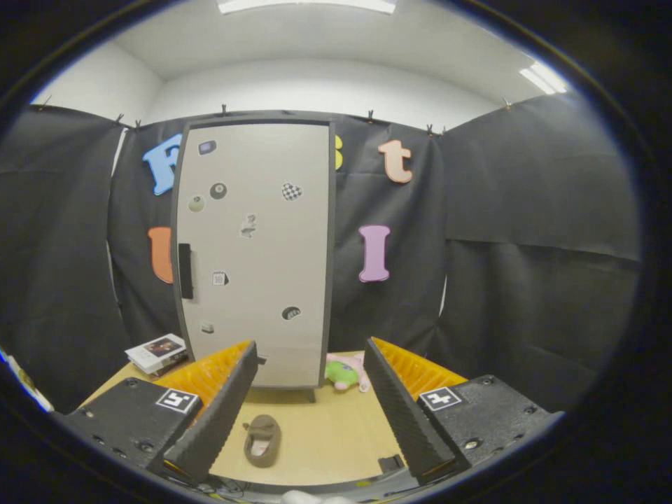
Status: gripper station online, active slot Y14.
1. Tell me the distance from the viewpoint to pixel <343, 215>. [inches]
40.9
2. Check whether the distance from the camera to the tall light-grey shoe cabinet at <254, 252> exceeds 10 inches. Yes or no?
Yes
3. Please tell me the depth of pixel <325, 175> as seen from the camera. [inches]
17.8
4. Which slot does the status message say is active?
The active slot is Y14.
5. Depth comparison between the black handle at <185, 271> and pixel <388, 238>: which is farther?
pixel <388, 238>
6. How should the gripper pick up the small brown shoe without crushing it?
Grip its sides gently.
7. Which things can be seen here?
A cabinet with stickers, a brown shoe, books, a pink and green soft item, large letters, black curtains and gripper jaws.
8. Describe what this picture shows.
A two-jawed gripper faces a light-grey cabinet on a wooden surface, with black curtains and colourful letters behind it.
